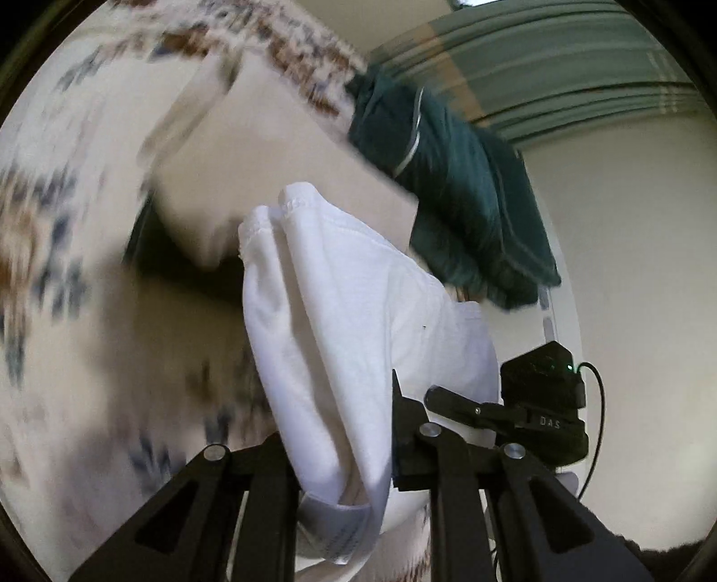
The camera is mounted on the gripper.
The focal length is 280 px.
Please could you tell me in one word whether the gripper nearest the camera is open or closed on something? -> Closed
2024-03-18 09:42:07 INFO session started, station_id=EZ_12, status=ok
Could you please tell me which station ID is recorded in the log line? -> The station ID is EZ_12.
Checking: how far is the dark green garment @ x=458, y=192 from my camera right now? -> 60.1 centimetres
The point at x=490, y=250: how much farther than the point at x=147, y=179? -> 46.4 centimetres
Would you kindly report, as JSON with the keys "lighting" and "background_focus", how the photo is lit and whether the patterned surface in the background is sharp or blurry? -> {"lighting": "soft indoor light", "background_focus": "blurry"}
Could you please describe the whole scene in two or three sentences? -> A black gripper holds a folded piece of white fabric above a surface covered in a floral pattern. Beige and dark green fabrics lie beyond it, with a green striped fabric and a plain pale wall further back. Another black device marked DAS, with a cable attached, is visible on the right.
